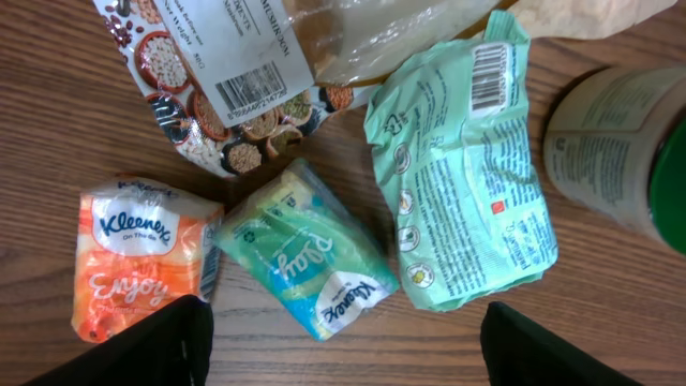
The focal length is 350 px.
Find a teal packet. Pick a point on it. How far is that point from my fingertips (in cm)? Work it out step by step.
Where the fingertips would meet: at (340, 317), depth ≈ 9.5 cm
Teal packet: at (448, 106), depth ≈ 13.8 cm
Forward = object depth - fingertip depth = 13.8 - 9.5 = 4.3 cm
Right of the fingertips ≈ 4.2 cm
Down from the fingertips ≈ -6.8 cm
Distance = sqrt(forward^2 + right^2 + down^2) = sqrt(4.3^2 + 4.2^2 + (-6.8)^2) = 9.1 cm
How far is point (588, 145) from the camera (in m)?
0.138
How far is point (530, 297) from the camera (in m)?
0.201
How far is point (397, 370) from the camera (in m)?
0.211
